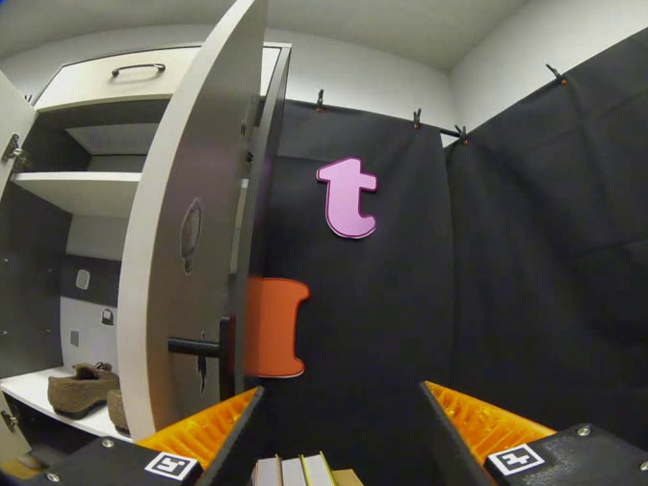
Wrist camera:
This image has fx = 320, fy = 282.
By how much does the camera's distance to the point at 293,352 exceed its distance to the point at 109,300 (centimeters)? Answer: around 18.0 centimeters
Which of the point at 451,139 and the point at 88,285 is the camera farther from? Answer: the point at 451,139
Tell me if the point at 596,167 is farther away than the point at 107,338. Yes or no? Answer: no
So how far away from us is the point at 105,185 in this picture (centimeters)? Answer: around 38.4 centimeters
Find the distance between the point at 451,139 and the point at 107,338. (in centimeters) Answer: around 129.0 centimeters
